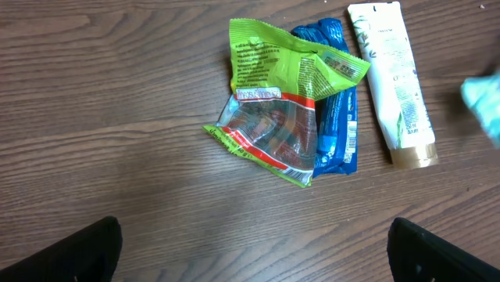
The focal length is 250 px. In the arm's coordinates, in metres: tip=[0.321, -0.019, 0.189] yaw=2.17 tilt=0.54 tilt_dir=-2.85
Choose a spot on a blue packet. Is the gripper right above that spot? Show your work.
Blue packet: pixel (337, 131)
Where the gripper would land: (219, 180)
Gap right in the picture ≈ 0.127 m
Gap up in the picture ≈ 0.055 m
Picture right, in the arm's axes = (cos(yaw), sin(yaw)) = (cos(2.17), sin(2.17)) = (-0.564, 0.826)
Picture up, in the arm's axes = (-sin(yaw), cos(yaw)) = (-0.826, -0.564)
Move = gap right × picture right + gap up × picture up = 0.127 × (-0.564, 0.826) + 0.055 × (-0.826, -0.564) = (-0.117, 0.074) m
Goal = tip + move = (0.321, -0.019) + (-0.117, 0.074) = (0.204, 0.055) m
Length of the move = √((-0.117)² + 0.074²) = 0.138 m
Lined up (within 0.02 m)? 0.138 ≥ 0.02, so no
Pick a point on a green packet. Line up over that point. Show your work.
Green packet: pixel (292, 70)
Where the gripper would land: (219, 180)
Gap right in the picture ≈ 0.066 m
Gap up in the picture ≈ 0.110 m
Picture right, in the arm's axes = (cos(yaw), sin(yaw)) = (cos(2.17), sin(2.17)) = (-0.564, 0.826)
Picture up, in the arm's axes = (-sin(yaw), cos(yaw)) = (-0.826, -0.564)
Move = gap right × picture right + gap up × picture up = 0.066 × (-0.564, 0.826) + 0.110 × (-0.826, -0.564) = (-0.128, -0.008) m
Goal = tip + move = (0.321, -0.019) + (-0.128, -0.008) = (0.193, -0.027) m
Length of the move = √((-0.128)² + (-0.008)²) = 0.128 m
Already lined up (within 0.02 m)? 0.128 ≥ 0.02, so no
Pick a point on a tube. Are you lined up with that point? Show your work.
Tube: pixel (376, 16)
Where the gripper would land: (219, 180)
Gap right in the picture ≈ 0.191 m
Gap up in the picture ≈ 0.204 m
Picture right, in the arm's axes = (cos(yaw), sin(yaw)) = (cos(2.17), sin(2.17)) = (-0.564, 0.826)
Picture up, in the arm's axes = (-sin(yaw), cos(yaw)) = (-0.826, -0.564)
Move = gap right × picture right + gap up × picture up = 0.191 × (-0.564, 0.826) + 0.204 × (-0.826, -0.564) = (-0.276, 0.043) m
Goal = tip + move = (0.321, -0.019) + (-0.276, 0.043) = (0.045, 0.024) m
Length of the move = √((-0.276)² + 0.043²) = 0.279 m
Lined up (within 0.02 m)? 0.279 ≥ 0.02, so no
